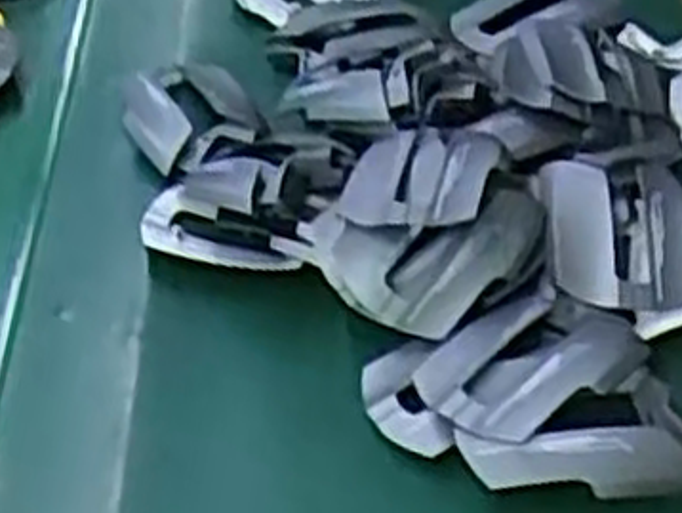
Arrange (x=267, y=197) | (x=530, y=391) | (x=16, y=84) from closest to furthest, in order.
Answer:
1. (x=530, y=391)
2. (x=267, y=197)
3. (x=16, y=84)

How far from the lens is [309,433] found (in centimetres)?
50.2

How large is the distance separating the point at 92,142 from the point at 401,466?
230mm

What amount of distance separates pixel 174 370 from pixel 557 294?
5.71 inches

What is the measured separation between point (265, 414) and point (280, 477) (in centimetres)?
2.9

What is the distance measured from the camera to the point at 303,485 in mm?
490

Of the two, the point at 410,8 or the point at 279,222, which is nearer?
the point at 279,222

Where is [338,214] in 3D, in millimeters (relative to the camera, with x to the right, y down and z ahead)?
(-1, -15, 524)

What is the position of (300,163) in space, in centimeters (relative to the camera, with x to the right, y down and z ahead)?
(-1.6, -3.6, 54.7)

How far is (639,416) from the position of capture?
1.566 ft

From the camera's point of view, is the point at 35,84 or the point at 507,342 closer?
the point at 507,342

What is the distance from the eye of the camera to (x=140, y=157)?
2.002ft

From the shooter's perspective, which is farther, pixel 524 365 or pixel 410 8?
pixel 410 8

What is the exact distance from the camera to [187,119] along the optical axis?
0.62 metres

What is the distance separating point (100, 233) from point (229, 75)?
0.11 meters

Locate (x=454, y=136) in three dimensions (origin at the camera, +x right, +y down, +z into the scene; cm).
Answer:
(4.5, -4.7, 55.8)

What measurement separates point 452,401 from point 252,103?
0.691 ft

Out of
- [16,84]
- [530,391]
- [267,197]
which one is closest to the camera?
[530,391]

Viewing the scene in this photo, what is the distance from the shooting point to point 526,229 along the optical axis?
0.53m

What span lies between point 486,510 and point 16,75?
33.9 cm

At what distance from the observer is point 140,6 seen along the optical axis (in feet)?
2.33

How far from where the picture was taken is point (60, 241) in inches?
23.14

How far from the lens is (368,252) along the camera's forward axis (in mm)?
518
